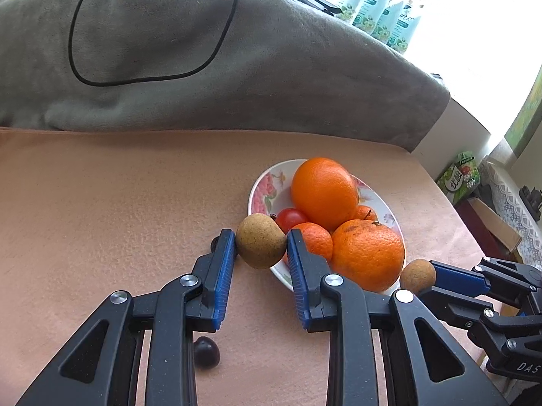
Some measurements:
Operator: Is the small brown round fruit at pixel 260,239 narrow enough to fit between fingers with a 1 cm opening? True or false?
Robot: False
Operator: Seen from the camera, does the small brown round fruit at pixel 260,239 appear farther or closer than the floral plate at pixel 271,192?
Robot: Closer
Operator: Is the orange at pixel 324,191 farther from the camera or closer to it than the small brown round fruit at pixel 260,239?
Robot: Farther
